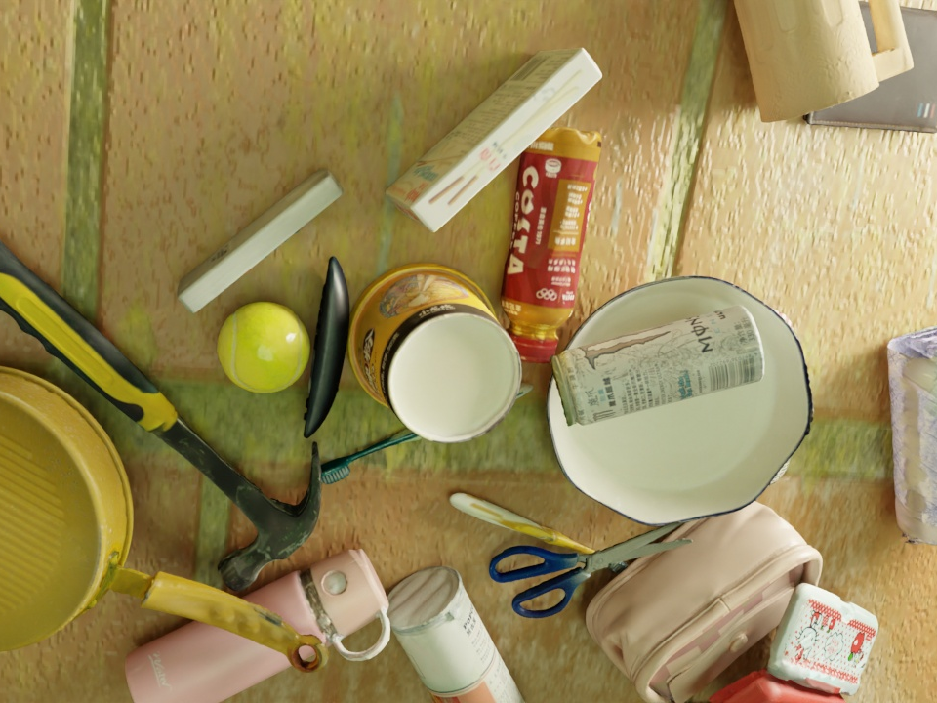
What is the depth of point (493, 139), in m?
0.614
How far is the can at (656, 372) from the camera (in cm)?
65.9
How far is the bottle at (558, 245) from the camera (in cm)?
67.4
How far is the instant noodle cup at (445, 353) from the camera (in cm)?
64.7
